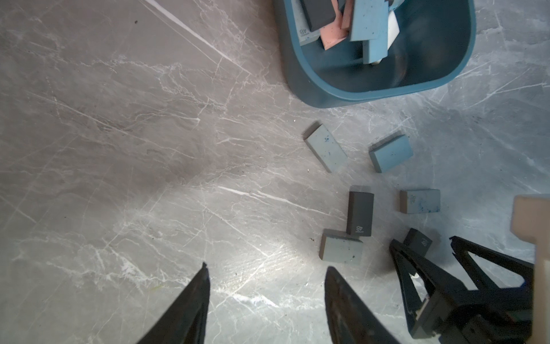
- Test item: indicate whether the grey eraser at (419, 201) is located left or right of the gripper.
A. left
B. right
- B
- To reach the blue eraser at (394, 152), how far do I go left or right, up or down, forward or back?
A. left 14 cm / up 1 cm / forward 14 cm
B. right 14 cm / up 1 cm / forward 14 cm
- B
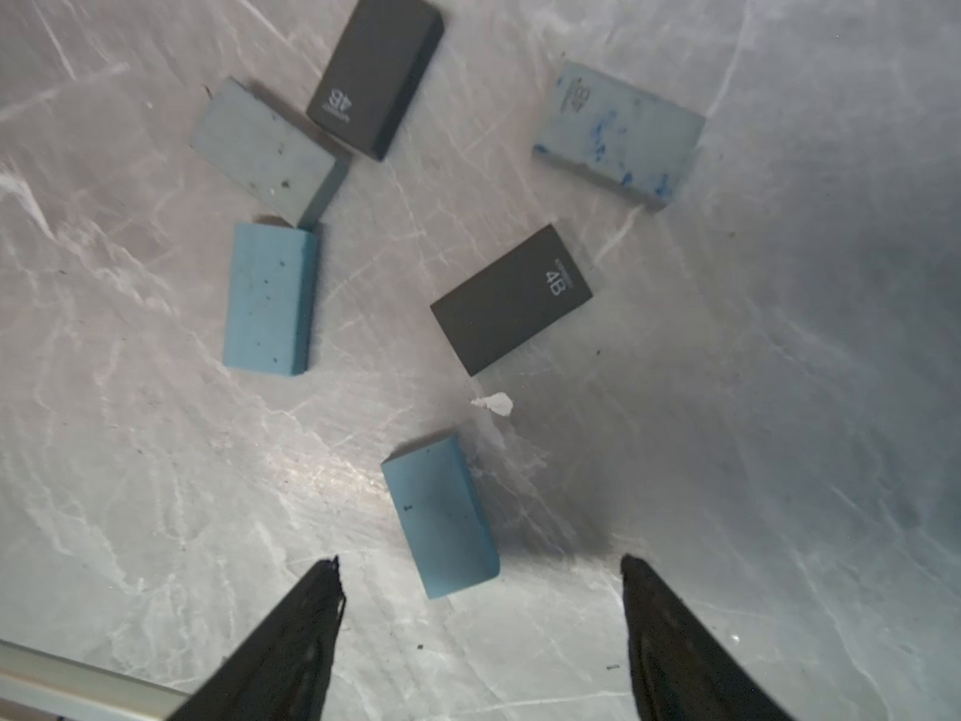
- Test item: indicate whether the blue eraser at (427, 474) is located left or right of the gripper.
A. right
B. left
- B
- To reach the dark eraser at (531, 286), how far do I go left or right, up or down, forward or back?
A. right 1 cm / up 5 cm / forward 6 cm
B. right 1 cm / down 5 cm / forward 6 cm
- A
